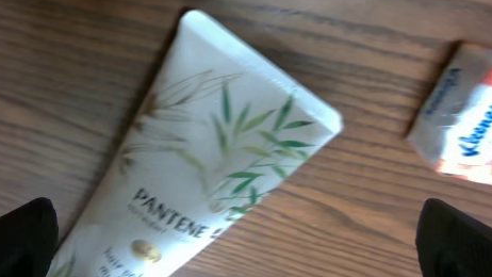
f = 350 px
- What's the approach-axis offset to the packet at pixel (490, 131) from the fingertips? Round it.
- ~2 inches.
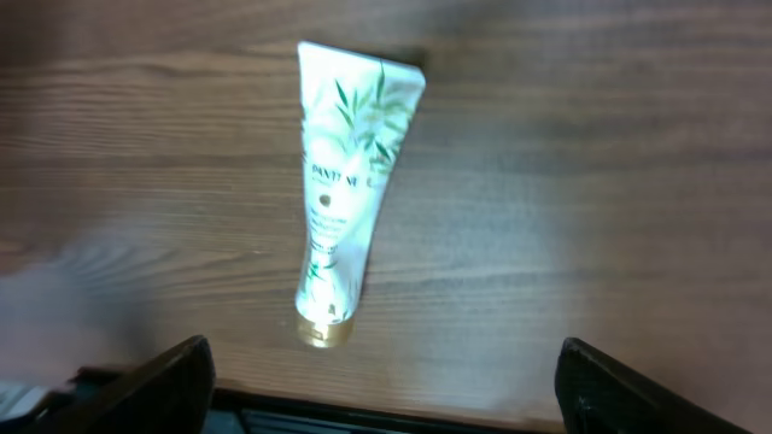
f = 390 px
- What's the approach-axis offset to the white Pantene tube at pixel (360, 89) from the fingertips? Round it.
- ~6 inches.
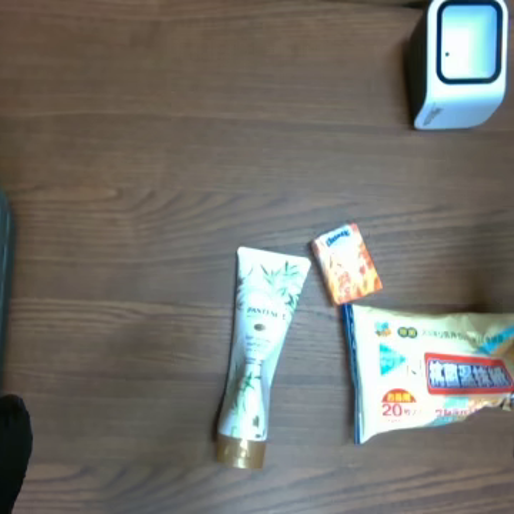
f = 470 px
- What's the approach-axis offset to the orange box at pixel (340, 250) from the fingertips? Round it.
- ~15 inches.
